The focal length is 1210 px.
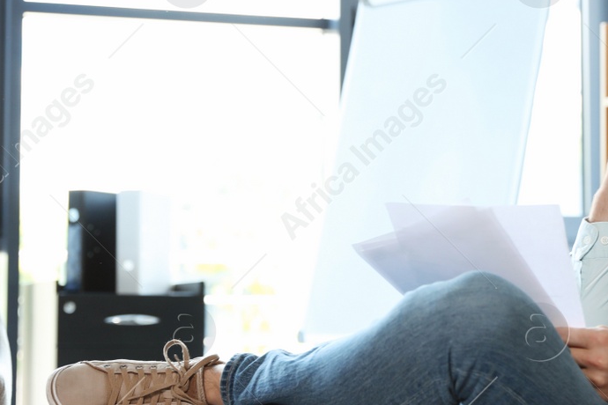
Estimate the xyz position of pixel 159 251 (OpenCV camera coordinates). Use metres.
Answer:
(-0.39, 0.13, 3.31)

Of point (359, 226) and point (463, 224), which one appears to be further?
point (359, 226)

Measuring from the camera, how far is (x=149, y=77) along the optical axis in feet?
11.8

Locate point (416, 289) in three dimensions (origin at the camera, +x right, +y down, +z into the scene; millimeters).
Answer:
(134, 103, 1443)

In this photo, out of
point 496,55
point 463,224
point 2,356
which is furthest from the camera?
point 496,55

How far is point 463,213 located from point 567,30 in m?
2.63

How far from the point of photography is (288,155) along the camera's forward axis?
3682 millimetres

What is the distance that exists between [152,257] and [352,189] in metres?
0.56

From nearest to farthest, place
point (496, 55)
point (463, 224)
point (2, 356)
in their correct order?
point (463, 224), point (2, 356), point (496, 55)

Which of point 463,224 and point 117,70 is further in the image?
point 117,70

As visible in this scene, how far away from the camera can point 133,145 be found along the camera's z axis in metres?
3.55

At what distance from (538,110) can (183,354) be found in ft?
8.17

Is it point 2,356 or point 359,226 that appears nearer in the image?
point 2,356

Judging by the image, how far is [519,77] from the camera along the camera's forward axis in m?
3.12

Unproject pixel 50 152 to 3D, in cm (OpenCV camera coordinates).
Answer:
(-72, -14, 348)

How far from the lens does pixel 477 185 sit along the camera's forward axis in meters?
3.12

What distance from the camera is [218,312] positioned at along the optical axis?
362 cm

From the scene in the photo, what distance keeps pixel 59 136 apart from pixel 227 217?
0.54 metres

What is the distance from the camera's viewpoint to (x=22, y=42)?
3.50 meters

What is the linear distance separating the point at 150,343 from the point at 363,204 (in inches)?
26.3

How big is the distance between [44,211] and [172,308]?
1.74ft

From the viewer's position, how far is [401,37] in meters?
3.37

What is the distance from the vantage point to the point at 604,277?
72.2 inches
